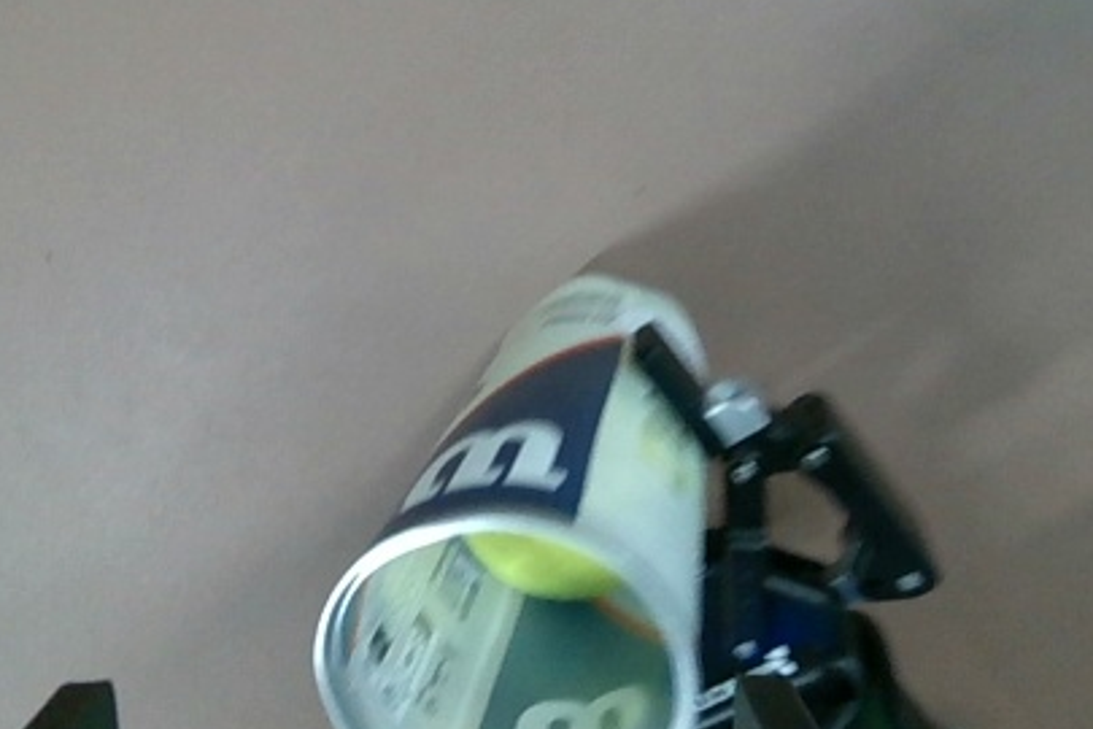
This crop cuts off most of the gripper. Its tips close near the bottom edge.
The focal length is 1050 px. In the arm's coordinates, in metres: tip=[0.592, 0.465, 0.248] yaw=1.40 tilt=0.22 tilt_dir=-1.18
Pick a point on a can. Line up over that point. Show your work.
Can: at (506, 662)
Where the gripper would land: (584, 323)
Error right in the image ≈ -0.004 m
Error up in the image ≈ -0.051 m
Image right, in the arm's axes = (cos(yaw), sin(yaw)) = (cos(1.40), sin(1.40)) = (0.170, 0.985)
Image up, in the arm's axes = (-sin(yaw), cos(yaw)) = (-0.985, 0.170)
Move = error right · image right + error up · image up = -0.004 · (0.170, 0.985) + (-0.051) · (-0.985, 0.170) = (0.050, -0.013) m
New position = tip + move = (0.592, 0.465) + (0.050, -0.013) = (0.642, 0.452) m
Distance to move = √(0.050² + (-0.013)²) = 0.052 m
Lined up to begin with (within 0.02 m)? 0.052 ≥ 0.02, so no
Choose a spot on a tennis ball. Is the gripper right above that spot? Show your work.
Tennis ball: at (541, 568)
Where the gripper would land: (584, 323)
Error right in the image ≈ 0.001 m
Error up in the image ≈ -0.035 m
Image right, in the arm's axes = (cos(yaw), sin(yaw)) = (cos(1.40), sin(1.40)) = (0.170, 0.985)
Image up, in the arm's axes = (-sin(yaw), cos(yaw)) = (-0.985, 0.170)
Move = error right · image right + error up · image up = 0.001 · (0.170, 0.985) + (-0.035) · (-0.985, 0.170) = (0.035, -0.005) m
New position = tip + move = (0.592, 0.465) + (0.035, -0.005) = (0.627, 0.460) m
Distance to move = √(0.035² + (-0.005)²) = 0.035 m
Lined up (within 0.02 m)? 0.035 ≥ 0.02, so no
